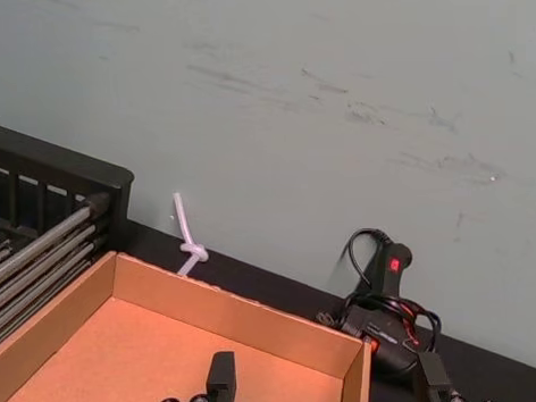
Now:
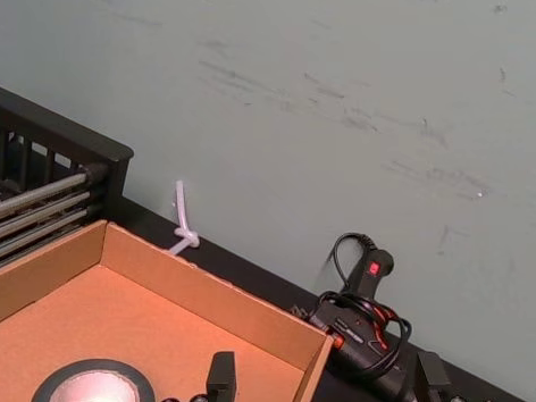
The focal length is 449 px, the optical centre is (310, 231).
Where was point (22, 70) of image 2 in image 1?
out of view
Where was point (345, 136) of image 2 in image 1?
[352, 132]
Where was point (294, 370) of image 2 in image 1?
[336, 381]
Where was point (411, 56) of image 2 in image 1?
[416, 44]
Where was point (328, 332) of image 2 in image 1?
[361, 337]
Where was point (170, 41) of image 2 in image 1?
[151, 46]
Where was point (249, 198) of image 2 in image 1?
[254, 204]
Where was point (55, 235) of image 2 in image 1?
[66, 277]
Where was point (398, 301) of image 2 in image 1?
[420, 290]
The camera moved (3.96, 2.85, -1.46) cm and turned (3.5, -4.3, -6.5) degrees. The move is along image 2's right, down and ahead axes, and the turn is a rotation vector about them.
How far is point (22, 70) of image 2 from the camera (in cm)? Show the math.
Match in image 1: out of view, so can't triangulate
Depth ≈ 46.5 cm
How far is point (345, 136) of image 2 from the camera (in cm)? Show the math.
Match in image 1: (352, 132)
Lens distortion: small
Without the rotation = (352, 132) rotated by (-3.5, 4.3, 6.5) degrees = (395, 167)
Shift in x = 395 − 345 = 50 px
Pixels from centre = 395 − 310 = 85 px
Depth = (focal length × move right − pixels from centre × move ahead) ÷ shift = (449 × 3.96 − 85 × (-1.46)) ÷ 50 = (1778.04 − (-124.1)) ÷ 50 = 1902.14 ÷ 50 = 38.0 cm
